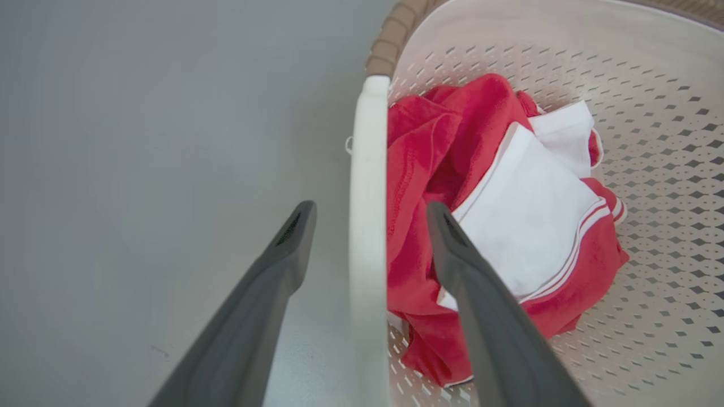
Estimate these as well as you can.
Range to pixel 148,181?

21.1 cm

Any idea how far pixel 311,353 is from pixel 111,110?

25.3 cm

Pixel 311,353 — depth?

22.9 cm

What's the distance from my viewpoint to pixel 273,116?

22.9 cm

Distance from pixel 148,181 to pixel 273,116?

11.0 cm

Depth of pixel 340,125 from the viewer?

23.7 cm

the depth at pixel 301,175?

23.2 cm

What is the depth value of pixel 111,110?

20.7 cm

